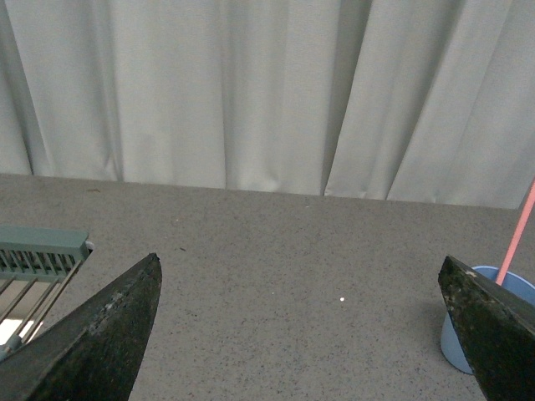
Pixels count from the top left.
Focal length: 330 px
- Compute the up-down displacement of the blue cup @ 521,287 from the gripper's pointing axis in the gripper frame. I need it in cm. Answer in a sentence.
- In the eye-in-hand camera, the up/down gap between the gripper's aim and the blue cup @ 521,287 is 18.2 centimetres down.
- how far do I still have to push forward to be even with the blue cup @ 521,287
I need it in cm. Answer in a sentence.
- Only counting the approach direction, the blue cup @ 521,287 is forward of the fingertip plane by 18.2 centimetres.
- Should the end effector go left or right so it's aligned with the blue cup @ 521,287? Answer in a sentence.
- In the photo, the blue cup @ 521,287 is found to the right of the gripper.
